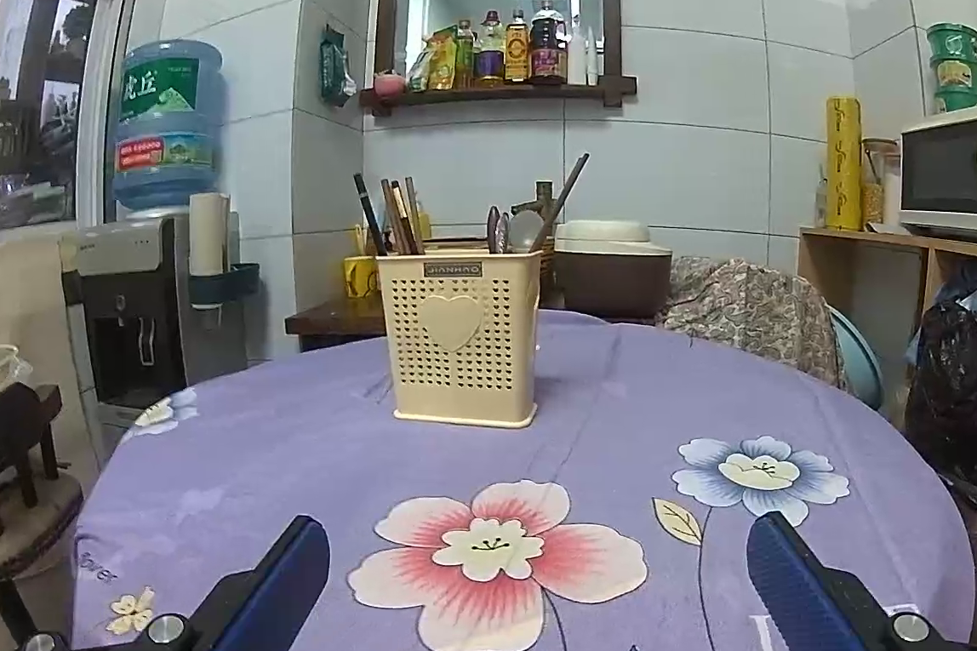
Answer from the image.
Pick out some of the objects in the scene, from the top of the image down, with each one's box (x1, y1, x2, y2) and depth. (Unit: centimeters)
1. blue water bottle: [112, 40, 223, 211], 82.6 cm
2. yellow cylindrical tube: [826, 97, 862, 231], 106.8 cm
3. paper towel roll: [189, 192, 230, 276], 86.2 cm
4. beige plastic basket: [379, 251, 541, 428], 45.3 cm

